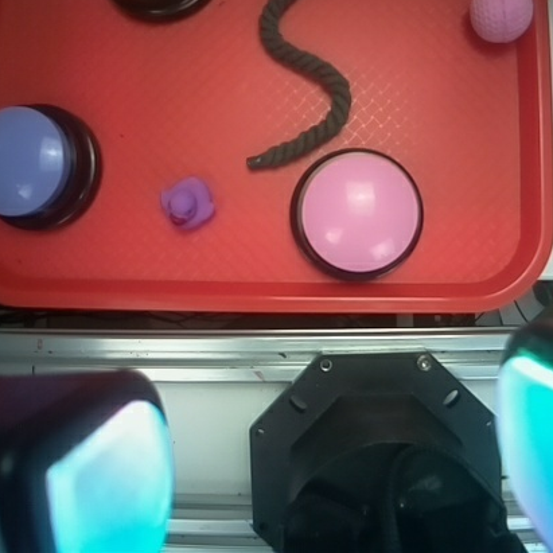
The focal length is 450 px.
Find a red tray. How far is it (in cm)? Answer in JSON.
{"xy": [49, 272], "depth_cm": 29.1}
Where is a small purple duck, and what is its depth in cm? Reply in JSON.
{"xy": [187, 201], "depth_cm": 27.9}
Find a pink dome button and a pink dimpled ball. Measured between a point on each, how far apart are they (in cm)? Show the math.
Pink dome button: pixel (355, 211), depth ≈ 26.4 cm
Pink dimpled ball: pixel (503, 8), depth ≈ 27.4 cm
Offset in the image plane ≈ 16.1 cm
Depth offset = 27.4 - 26.4 = 1.0 cm
Total distance = sqrt(offset in the image plane^2 + depth offset^2) = sqrt(16.1^2 + 1.0^2) = 16.1 cm
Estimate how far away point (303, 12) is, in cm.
30.1
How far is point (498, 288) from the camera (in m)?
0.293
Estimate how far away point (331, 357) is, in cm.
27.5
